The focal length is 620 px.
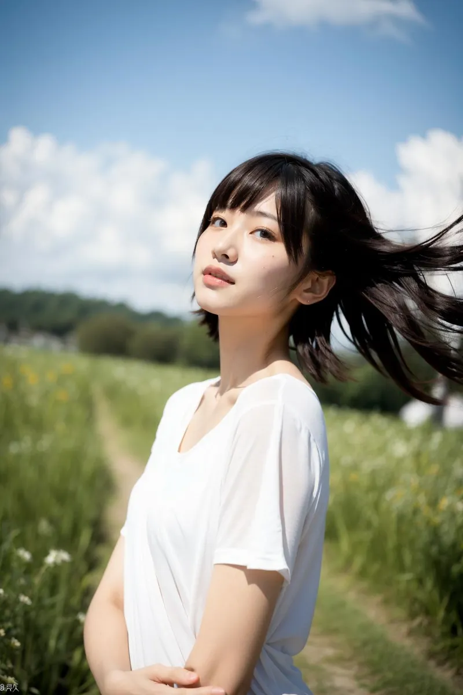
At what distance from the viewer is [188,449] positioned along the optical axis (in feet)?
5.08

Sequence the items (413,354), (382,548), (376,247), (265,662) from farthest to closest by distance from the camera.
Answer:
(382,548) → (413,354) → (376,247) → (265,662)

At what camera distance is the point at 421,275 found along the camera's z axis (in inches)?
70.5

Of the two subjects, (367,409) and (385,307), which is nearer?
(385,307)

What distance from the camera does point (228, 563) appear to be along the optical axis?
3.88ft

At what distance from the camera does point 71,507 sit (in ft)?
13.4

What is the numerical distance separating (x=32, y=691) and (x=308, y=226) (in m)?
1.85

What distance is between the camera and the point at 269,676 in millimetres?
1337

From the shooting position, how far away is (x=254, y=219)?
1465 millimetres

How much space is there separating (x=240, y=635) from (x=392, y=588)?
2.67 meters

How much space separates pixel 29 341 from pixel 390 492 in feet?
39.8

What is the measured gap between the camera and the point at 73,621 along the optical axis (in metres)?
2.64

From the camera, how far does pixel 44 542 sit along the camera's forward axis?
3.39 meters

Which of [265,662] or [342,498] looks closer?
[265,662]

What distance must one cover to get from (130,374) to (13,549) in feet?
34.7

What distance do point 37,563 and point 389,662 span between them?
1761 mm

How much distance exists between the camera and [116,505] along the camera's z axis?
5184 millimetres

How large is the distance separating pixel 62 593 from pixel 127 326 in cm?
2837

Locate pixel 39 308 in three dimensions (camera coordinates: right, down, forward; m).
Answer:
(-5.57, -1.14, 18.16)

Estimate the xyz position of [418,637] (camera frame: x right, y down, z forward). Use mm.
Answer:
(938, 1459, 3141)

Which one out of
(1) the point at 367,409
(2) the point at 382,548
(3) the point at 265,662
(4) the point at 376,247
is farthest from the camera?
(1) the point at 367,409

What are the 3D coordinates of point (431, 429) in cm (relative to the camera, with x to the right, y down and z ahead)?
(233, 95, 728)

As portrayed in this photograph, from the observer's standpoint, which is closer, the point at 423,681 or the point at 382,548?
the point at 423,681
